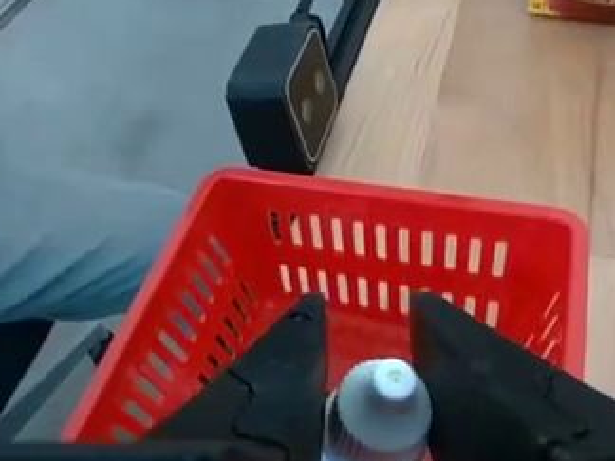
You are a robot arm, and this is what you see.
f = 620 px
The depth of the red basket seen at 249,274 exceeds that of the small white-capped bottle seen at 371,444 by 122 millimeters.
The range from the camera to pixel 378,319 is 211 millimeters.
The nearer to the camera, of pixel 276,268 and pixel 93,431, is pixel 93,431.
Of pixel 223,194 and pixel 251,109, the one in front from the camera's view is pixel 223,194.
